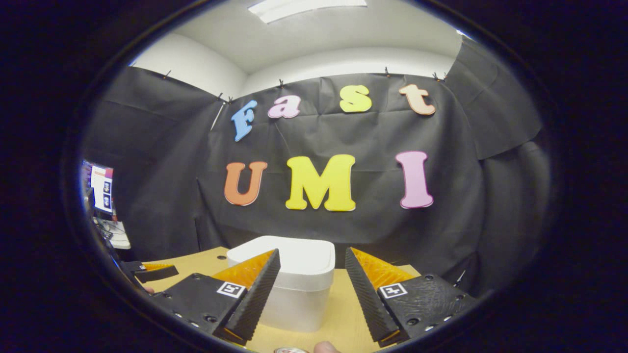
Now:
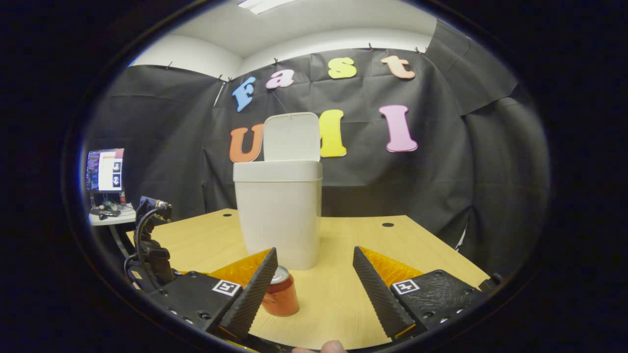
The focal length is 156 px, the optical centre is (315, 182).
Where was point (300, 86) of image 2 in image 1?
[307, 119]
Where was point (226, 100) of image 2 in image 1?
[224, 125]
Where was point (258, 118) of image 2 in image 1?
[258, 154]
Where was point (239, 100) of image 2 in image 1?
[237, 128]
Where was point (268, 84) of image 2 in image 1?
[270, 112]
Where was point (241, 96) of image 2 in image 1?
[240, 123]
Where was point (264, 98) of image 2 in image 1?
[265, 129]
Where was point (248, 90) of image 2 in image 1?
[248, 116]
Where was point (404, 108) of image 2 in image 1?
[423, 155]
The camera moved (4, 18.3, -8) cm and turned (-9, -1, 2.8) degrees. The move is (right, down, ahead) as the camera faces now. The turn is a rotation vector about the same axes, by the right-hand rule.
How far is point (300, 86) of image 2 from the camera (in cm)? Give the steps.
Match in image 1: (307, 119)
Lens distortion: too large to triangulate
Depth by eye ≈ 86.8 cm
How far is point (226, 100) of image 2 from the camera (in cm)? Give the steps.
Match in image 1: (224, 125)
Lens distortion: too large to triangulate
Depth by eye ≈ 105.4 cm
